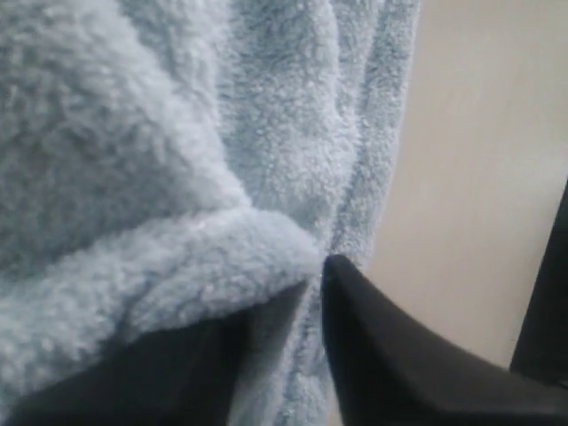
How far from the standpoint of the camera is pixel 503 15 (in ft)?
0.611

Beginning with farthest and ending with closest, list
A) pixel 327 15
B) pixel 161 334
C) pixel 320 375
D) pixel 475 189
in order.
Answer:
pixel 475 189 > pixel 320 375 > pixel 327 15 > pixel 161 334

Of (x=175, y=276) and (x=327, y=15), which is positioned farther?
(x=327, y=15)

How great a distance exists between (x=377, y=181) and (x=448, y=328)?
0.084 metres

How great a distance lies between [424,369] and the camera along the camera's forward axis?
6.5 cm

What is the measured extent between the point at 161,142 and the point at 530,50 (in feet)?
0.616

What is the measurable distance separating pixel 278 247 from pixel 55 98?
0.170ft

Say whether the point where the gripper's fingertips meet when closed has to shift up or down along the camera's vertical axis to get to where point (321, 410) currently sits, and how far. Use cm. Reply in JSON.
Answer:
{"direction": "down", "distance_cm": 4.0}

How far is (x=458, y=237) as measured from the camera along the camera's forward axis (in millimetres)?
183

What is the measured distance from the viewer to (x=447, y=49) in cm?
16.5

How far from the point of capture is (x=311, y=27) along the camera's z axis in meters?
0.115

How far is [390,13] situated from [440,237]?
88 mm

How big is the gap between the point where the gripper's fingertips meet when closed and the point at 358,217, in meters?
0.041

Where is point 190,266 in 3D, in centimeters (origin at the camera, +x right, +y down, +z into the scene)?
(-1.8, 1.4, 8.6)

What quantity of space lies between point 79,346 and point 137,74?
0.050m

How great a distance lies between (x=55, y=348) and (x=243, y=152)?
6.1 centimetres

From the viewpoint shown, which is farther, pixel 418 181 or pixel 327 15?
pixel 418 181

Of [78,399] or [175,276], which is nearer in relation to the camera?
[78,399]

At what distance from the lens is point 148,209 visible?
0.290ft

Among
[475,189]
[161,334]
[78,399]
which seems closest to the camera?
[78,399]

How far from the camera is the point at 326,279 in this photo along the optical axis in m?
0.113

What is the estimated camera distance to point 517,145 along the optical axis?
20.4 centimetres

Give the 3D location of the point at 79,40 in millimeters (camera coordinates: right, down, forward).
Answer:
(-35, -26, 76)

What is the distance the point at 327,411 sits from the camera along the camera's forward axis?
0.486ft

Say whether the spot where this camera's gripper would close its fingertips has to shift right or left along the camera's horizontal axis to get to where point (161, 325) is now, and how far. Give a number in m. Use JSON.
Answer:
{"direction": "left", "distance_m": 0.024}

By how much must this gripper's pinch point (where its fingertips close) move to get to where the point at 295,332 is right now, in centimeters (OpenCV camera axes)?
(0.2, 1.1, 1.6)

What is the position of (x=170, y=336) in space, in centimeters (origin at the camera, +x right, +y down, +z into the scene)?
(-1.9, 2.5, 7.6)
